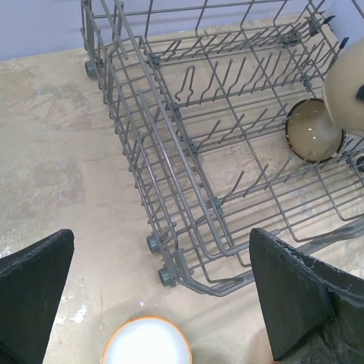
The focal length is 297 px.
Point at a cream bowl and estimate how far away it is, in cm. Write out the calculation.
Location: (147, 346)
Endpoints: (109, 340), (187, 340)
Span in the image = 187 - 109 = 78 px
Real span: about 10.1 cm
Depth = focal length * real span / span in the image = 297 * 10.1 / 78 = 38.5 cm
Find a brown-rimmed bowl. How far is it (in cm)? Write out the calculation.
Location: (314, 131)
Endpoints: (294, 106), (329, 158)
Span in the image = sqrt((329 - 294)^2 + (158 - 106)^2) = 63 px
Real span: about 11.0 cm
Depth = focal length * real span / span in the image = 297 * 11.0 / 63 = 51.9 cm
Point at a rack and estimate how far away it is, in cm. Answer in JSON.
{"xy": [161, 237], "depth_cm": 44.5}
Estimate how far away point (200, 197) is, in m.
0.278
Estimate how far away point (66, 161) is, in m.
0.483
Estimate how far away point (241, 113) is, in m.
0.583
